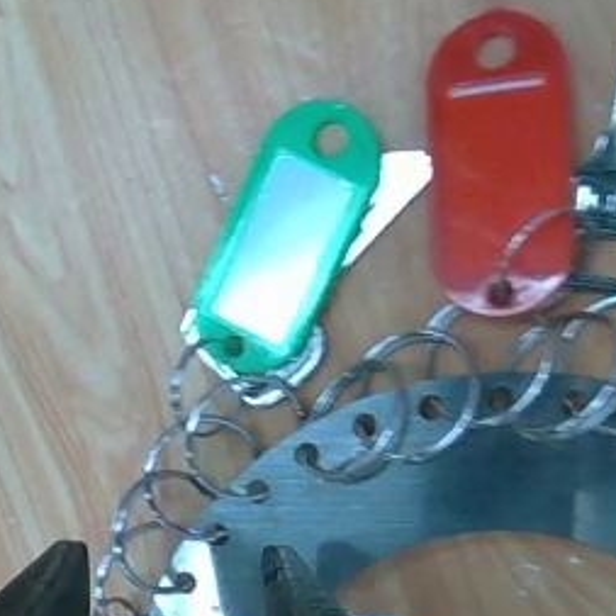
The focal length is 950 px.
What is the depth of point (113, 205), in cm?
17.8
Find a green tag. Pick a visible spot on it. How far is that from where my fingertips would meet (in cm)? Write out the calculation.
Where the fingertips would meet: at (170, 569), depth ≈ 14.9 cm
Green tag: at (271, 273), depth ≈ 16.6 cm
Ahead = object depth - fingertip depth = 16.6 - 14.9 = 1.7 cm
Right of the fingertips ≈ 1.7 cm
Down from the fingertips ≈ -4.9 cm
Straight-line distance = √(ahead² + right² + down²) = √(1.7² + 1.7² + (-4.9)²) = 5.5 cm
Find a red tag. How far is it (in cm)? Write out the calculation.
Position in the image: (502, 147)
Edges: (497, 11), (506, 315)
Span in pixels = √((506 - 497)² + (315 - 11)²) = 304 px
Real span ≈ 4.9 cm
Distance from the camera = focal length × real span / span in pixels = 950 × 4.9 / 304 = 15.3 cm
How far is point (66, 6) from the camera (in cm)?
17.4
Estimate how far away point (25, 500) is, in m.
0.194
